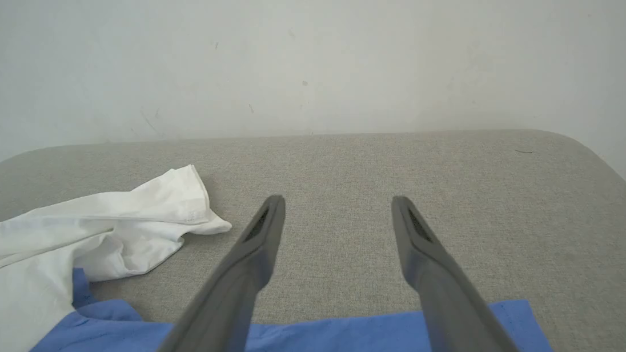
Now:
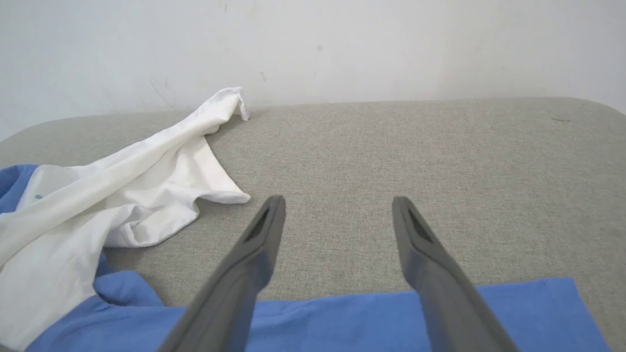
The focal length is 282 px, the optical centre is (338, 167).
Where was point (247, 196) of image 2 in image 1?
[230, 225]
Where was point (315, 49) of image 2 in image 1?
[301, 84]
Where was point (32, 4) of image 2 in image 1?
[28, 37]
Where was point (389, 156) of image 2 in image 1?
[367, 187]
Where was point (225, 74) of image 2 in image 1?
[215, 105]
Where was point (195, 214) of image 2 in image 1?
[180, 244]
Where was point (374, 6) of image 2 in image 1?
[355, 47]
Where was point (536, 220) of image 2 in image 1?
[497, 246]
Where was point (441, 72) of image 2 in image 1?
[417, 106]
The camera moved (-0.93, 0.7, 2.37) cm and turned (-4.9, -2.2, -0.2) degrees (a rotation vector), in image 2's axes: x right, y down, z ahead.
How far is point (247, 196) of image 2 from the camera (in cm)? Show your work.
Match in image 1: (230, 225)
Lens distortion: small
With the camera's turn undone = (230, 225) rotated by (4.9, 2.2, 0.2) degrees = (243, 199)
Shift in x = 243 − 247 = -4 px, too small to triangulate
Estimated depth ≈ 26.8 cm
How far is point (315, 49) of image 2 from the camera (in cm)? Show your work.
Match in image 1: (301, 84)
Lens distortion: small
With the camera's turn undone = (301, 84) rotated by (4.9, 2.2, 0.2) degrees = (311, 57)
Shift in y = 57 − 49 = 8 px, too small to triangulate
Estimated depth ≈ 51.5 cm
